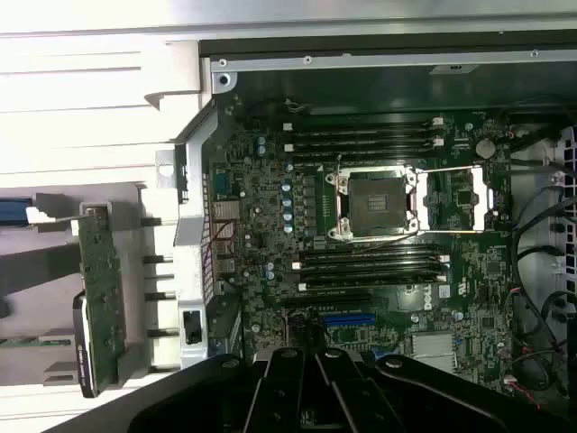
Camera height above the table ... 0.373 metres
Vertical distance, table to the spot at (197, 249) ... 0.164 metres
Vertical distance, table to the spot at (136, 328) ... 0.000 metres
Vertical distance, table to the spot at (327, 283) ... 0.015 metres
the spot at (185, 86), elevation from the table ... 0.164 metres
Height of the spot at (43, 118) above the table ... 0.000 metres
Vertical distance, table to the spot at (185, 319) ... 0.163 metres
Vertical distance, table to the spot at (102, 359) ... 0.067 metres
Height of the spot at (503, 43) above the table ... 0.160 metres
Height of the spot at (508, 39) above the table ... 0.160 metres
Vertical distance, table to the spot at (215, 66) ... 0.163 metres
